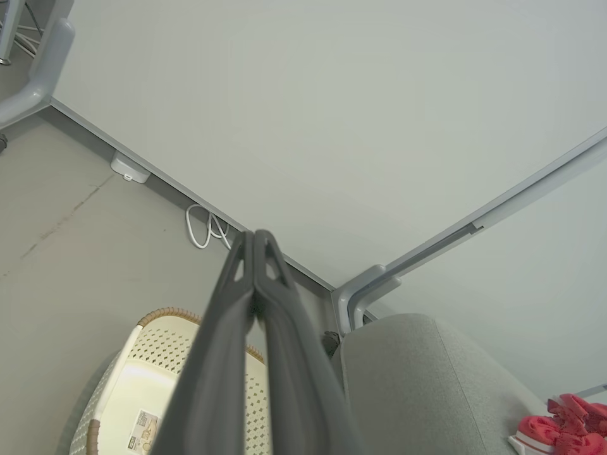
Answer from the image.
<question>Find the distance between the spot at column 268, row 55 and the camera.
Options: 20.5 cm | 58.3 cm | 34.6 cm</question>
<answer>58.3 cm</answer>
